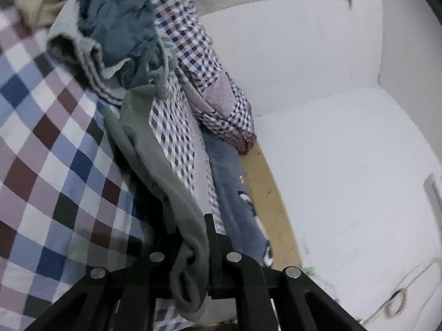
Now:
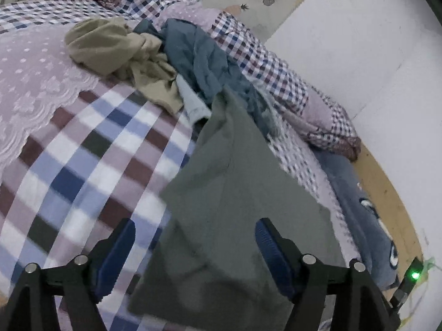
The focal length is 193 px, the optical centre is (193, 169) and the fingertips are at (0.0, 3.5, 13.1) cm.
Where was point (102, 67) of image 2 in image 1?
out of view
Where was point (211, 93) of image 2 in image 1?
[95, 21]
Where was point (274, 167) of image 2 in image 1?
[136, 127]
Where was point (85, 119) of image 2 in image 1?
out of view
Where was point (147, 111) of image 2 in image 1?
[4, 18]
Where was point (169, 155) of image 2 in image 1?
out of view
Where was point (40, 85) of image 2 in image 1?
out of view
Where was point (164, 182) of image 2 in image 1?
out of view
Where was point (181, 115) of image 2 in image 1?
[42, 31]
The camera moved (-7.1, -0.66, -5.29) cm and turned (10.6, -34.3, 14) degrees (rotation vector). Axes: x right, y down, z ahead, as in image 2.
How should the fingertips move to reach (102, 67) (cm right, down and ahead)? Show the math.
Same point in image 1: out of view, so can't triangulate
Estimated depth ≈ 20.1 cm
Right of the camera ≈ -11.6 cm
Down from the camera ≈ -13.0 cm
From the fingertips = (right, down, depth) - fingertips = (-11.6, -13.0, 20.1) - (0.0, 3.5, 13.1) = (-11.6, -16.5, 7.0) cm
Between the fingers? no
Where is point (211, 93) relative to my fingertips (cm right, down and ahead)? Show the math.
Same point in image 1: (95, 21)
Lens distortion: too large to triangulate
Estimated depth ≈ 30.7 cm
Right of the camera ≈ 2.9 cm
Down from the camera ≈ -12.8 cm
From the fingertips = (right, down, depth) - fingertips = (2.9, -12.8, 30.7) - (0.0, 3.5, 13.1) = (2.9, -16.3, 17.6) cm
Between the fingers? no
